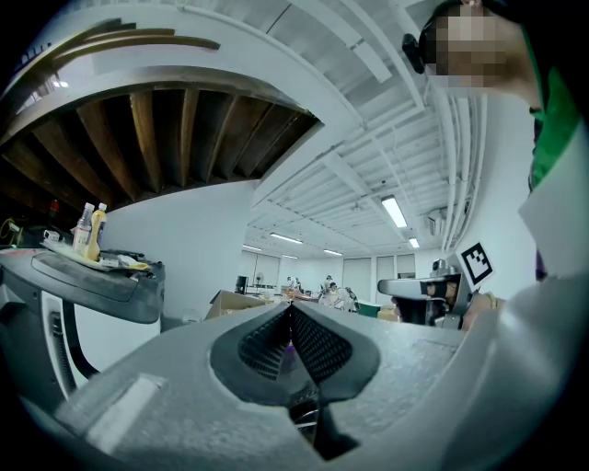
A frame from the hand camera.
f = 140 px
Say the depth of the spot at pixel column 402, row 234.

328.3 cm

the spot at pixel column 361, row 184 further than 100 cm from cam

yes

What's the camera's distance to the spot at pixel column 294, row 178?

173.3 cm

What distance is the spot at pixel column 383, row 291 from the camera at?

19.2 cm

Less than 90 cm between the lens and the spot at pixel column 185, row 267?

no

